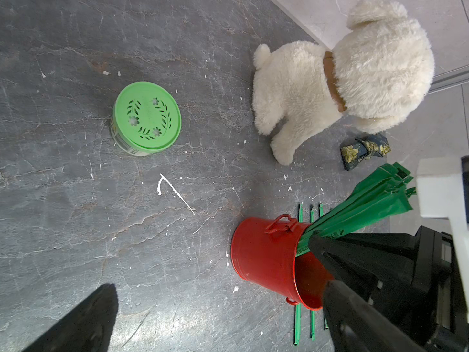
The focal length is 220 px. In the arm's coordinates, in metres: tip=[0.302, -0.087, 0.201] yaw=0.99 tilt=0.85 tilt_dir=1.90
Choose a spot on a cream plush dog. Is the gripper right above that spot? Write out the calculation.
Cream plush dog: pixel (382, 63)
Where the gripper would land: (127, 247)
Offset right in the image ≈ 0.231 m
Offset up in the image ≈ 0.196 m
Image right, in the arm's axes = (cos(yaw), sin(yaw)) = (cos(0.99), sin(0.99)) = (0.549, 0.836)
Image up, in the arm's axes = (-sin(yaw), cos(yaw)) = (-0.836, 0.549)
Move = offset right · image right + offset up · image up = 0.231 · (0.549, 0.836) + 0.196 · (-0.836, 0.549) = (-0.037, 0.301) m
New position = tip + move = (0.302, -0.087) + (-0.037, 0.301) = (0.265, 0.214) m
Length of the move = √((-0.037)² + 0.301²) = 0.303 m
Lined up (within 0.02 m)? 0.303 ≥ 0.02, so no
